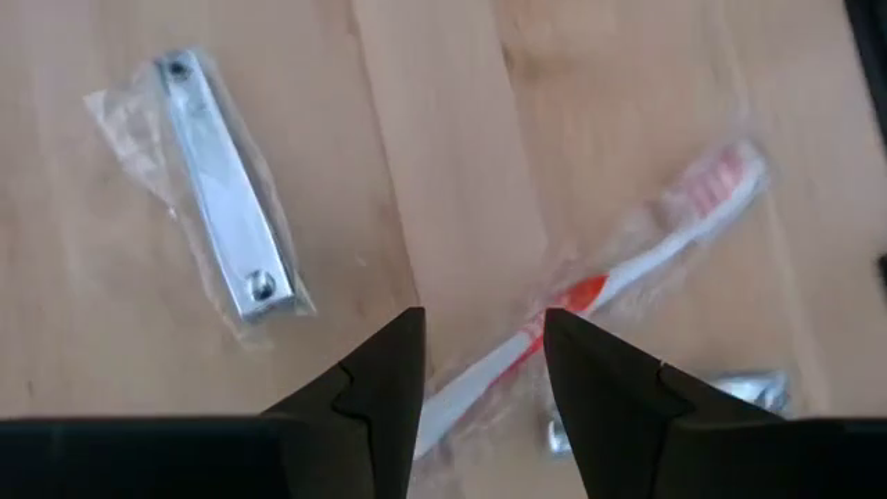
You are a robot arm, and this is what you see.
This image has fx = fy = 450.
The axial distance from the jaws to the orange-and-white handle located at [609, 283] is 4.2 cm.
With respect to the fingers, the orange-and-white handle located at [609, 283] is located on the right.
